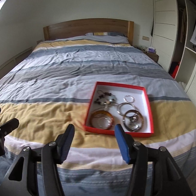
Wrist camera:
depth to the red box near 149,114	269 mm
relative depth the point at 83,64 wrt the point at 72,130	513 mm
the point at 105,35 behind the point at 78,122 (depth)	1070 mm
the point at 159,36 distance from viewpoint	1227 mm
